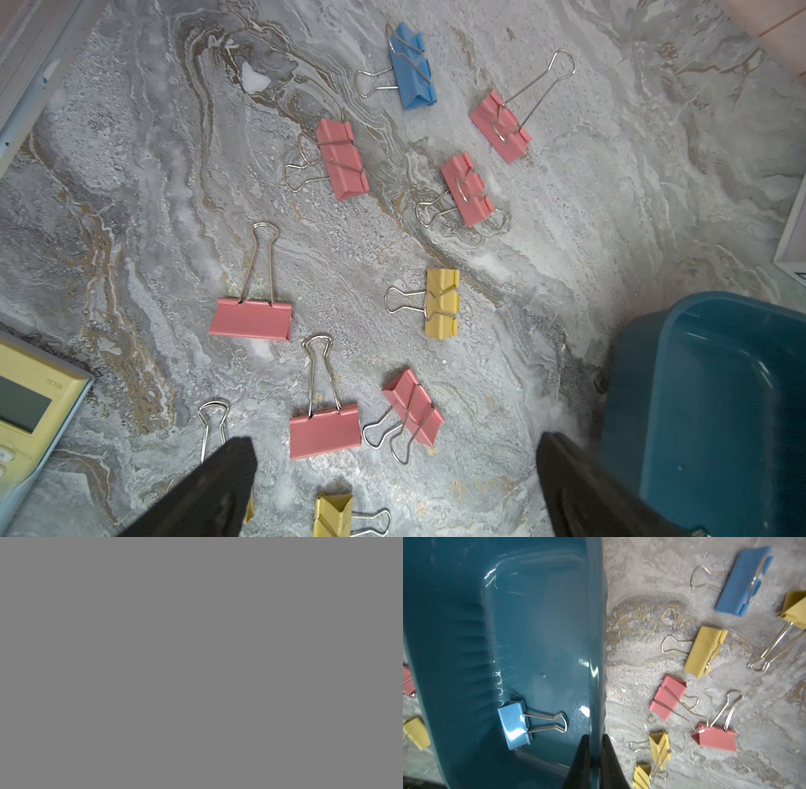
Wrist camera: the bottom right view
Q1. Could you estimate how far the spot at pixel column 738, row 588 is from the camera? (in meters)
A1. 0.132 m

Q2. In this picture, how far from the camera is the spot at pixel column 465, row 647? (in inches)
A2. 5.8 in

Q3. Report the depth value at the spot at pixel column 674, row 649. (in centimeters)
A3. 17.0 cm

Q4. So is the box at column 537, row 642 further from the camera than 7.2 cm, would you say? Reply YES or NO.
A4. YES

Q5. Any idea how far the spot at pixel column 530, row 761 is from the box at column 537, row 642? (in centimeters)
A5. 15.1 cm

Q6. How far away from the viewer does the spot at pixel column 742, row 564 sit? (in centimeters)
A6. 12.9 cm

